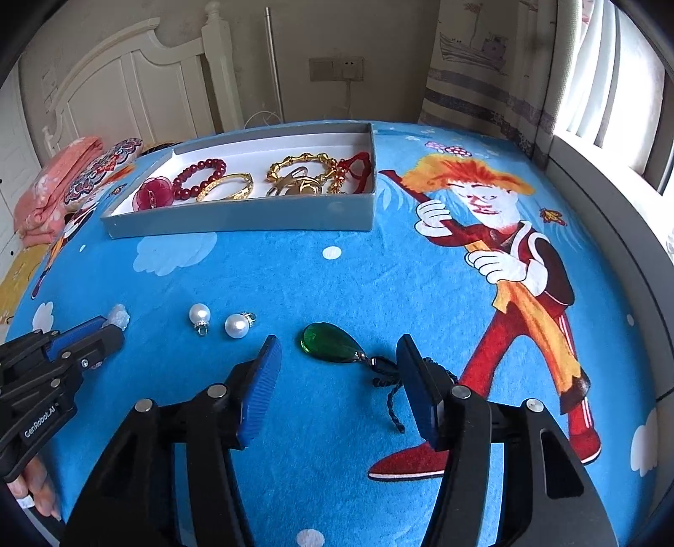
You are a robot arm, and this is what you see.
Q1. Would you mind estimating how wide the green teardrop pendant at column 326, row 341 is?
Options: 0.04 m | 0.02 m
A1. 0.02 m

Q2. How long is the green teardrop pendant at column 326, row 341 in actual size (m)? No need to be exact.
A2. 0.03 m

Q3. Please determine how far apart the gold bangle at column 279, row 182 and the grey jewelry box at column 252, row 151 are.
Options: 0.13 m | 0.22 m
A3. 0.13 m

